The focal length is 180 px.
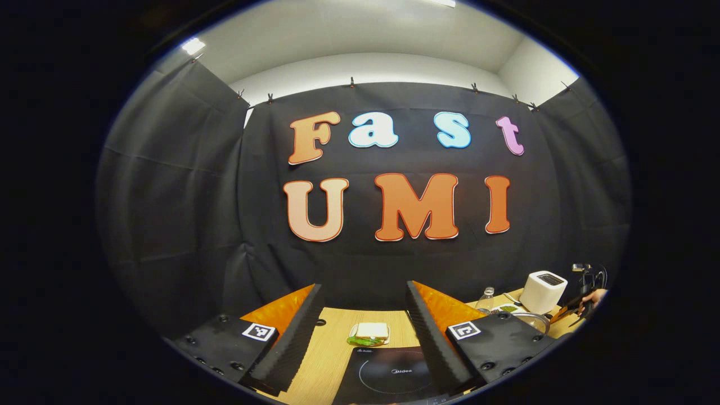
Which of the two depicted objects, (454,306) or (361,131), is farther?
(361,131)

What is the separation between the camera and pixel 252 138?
87.4 centimetres

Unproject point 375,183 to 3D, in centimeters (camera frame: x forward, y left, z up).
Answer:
(71.9, -6.4, 9.7)

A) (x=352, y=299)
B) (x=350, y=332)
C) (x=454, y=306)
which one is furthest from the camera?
(x=352, y=299)

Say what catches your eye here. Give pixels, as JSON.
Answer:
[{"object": "flat black cooktop", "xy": [394, 374]}]

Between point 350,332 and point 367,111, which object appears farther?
point 367,111

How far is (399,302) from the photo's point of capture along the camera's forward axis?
0.641 metres

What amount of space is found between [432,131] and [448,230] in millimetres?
489

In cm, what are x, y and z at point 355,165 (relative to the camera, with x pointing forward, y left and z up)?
(74.5, 1.9, 18.8)

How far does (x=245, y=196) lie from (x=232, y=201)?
0.276 feet

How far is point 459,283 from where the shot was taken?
23.31 inches

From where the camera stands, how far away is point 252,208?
0.816 m

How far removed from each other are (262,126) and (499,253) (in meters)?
1.433

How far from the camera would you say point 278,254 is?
77.6cm

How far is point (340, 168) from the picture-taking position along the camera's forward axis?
0.756 m

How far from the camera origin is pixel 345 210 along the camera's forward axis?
2.400 feet

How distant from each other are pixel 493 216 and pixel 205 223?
1.232 meters

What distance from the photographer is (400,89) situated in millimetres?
778
